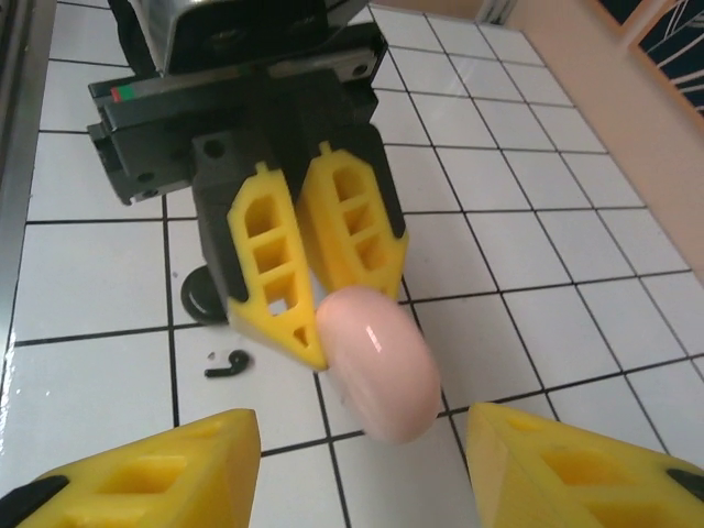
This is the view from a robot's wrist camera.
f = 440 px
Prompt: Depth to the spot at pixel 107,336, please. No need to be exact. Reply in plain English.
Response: 0.30 m.

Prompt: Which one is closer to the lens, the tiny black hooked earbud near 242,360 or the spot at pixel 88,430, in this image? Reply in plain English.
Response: The nearer one is the spot at pixel 88,430.

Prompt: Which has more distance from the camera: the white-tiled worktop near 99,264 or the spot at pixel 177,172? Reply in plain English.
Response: the white-tiled worktop near 99,264

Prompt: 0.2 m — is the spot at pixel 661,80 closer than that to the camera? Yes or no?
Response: No

